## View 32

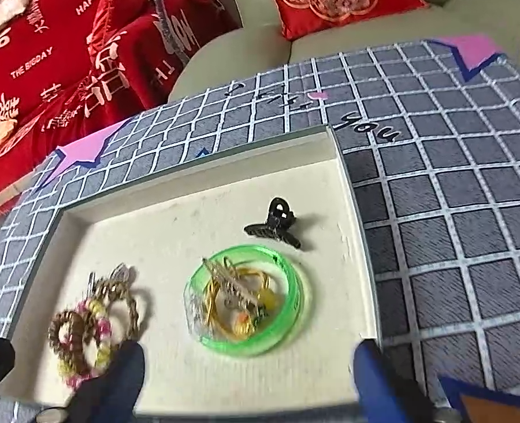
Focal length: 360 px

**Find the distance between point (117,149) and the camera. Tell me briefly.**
Point (117,149) sits 458 mm from the camera.

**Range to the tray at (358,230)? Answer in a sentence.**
In this image, the depth of the tray at (358,230) is roughly 205 mm.

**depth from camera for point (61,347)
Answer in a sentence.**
Seen from the camera, point (61,347) lies at a depth of 228 mm.

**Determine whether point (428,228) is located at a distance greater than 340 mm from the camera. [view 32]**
no

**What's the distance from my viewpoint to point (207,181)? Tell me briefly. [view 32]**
From the lens, point (207,181) is about 316 mm away.

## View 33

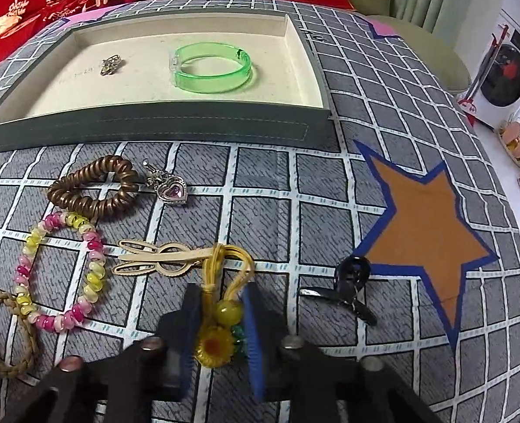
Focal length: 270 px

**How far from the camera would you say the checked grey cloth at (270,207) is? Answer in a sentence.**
In this image, the depth of the checked grey cloth at (270,207) is roughly 153 mm.

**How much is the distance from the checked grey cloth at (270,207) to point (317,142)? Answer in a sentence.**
As the crow flies, the checked grey cloth at (270,207) to point (317,142) is 62 mm.

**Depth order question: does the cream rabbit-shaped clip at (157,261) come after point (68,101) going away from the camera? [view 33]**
no

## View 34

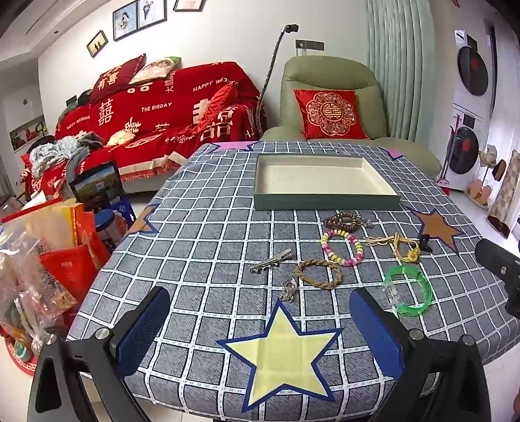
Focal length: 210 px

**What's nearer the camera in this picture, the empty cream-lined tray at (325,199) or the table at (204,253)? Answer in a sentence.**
Of the empty cream-lined tray at (325,199) and the table at (204,253), the camera is closer to the table.

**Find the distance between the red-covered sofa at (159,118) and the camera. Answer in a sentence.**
From where the picture was taken, the red-covered sofa at (159,118) is about 1569 mm away.

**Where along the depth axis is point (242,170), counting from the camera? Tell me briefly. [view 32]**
Point (242,170) is at a depth of 306 mm.

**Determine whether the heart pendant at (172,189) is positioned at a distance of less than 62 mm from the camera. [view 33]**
no

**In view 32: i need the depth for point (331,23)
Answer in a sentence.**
Judging by eye, point (331,23) is 824 mm from the camera.

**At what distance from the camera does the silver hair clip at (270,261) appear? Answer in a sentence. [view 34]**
Judging by eye, the silver hair clip at (270,261) is 282 mm from the camera.

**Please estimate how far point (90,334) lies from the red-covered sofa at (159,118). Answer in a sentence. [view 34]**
The distance of point (90,334) from the red-covered sofa at (159,118) is about 1811 mm.

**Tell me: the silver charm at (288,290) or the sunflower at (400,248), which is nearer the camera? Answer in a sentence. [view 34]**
Of the two, the silver charm at (288,290) and the sunflower at (400,248), the one nearest the camera is the silver charm.

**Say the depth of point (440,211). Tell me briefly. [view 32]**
Point (440,211) lies at roughly 226 mm from the camera.

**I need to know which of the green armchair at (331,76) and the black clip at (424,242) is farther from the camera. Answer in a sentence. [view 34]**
Comparing the black clip at (424,242) and the green armchair at (331,76), the more distant object is the green armchair.

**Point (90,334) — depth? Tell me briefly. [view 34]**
The camera is separated from point (90,334) by 172 mm.

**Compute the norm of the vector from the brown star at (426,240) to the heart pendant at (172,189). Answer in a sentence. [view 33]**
The heart pendant at (172,189) lies at a distance from the brown star at (426,240) of about 167 mm.

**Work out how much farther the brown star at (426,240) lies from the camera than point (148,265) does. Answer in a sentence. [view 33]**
The camera's distance to the brown star at (426,240) is greater than its distance to point (148,265) by 29 mm.

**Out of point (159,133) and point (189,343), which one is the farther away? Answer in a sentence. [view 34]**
Between point (189,343) and point (159,133), the one that lies farther from the camera is point (159,133).

